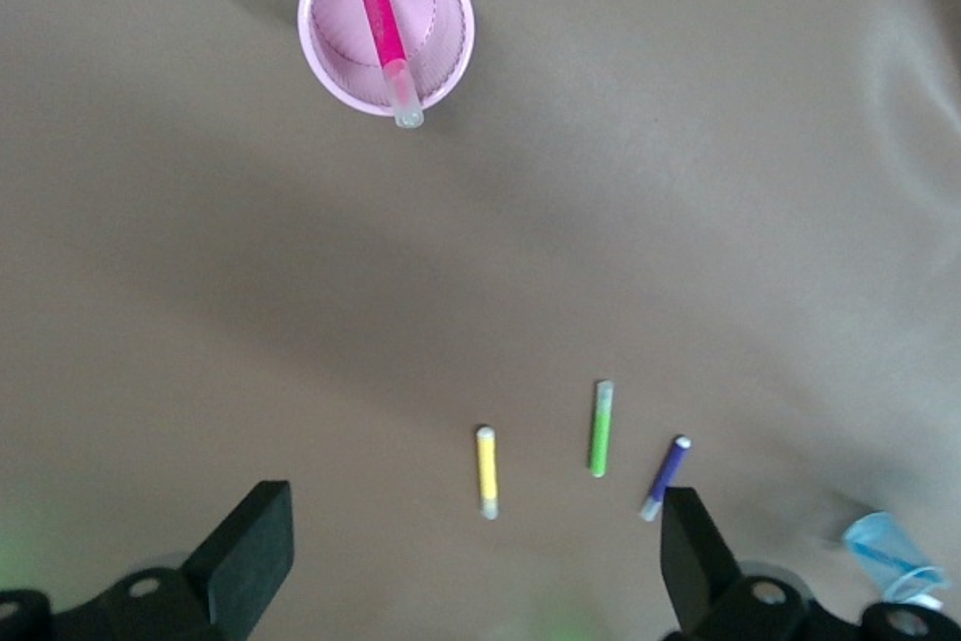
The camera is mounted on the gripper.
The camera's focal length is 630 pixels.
Relative to the gripper, how far over to the left or right is the pink marker near (x=377, y=7)? Measure in cm. Count right as positive. -6.9
Relative to the gripper, how far over to the left or right is the pink cup near (x=319, y=62)? Measure in cm. Positive means right. -9.4
Is the gripper going to be short of the pink marker near (x=377, y=7) even after moving 8.9 centimetres in the direction it points? True or false? True
Tell me whether the jaws would still fall short of the pink cup near (x=319, y=62) once pushed 30 centimetres along their axis. True or false? False
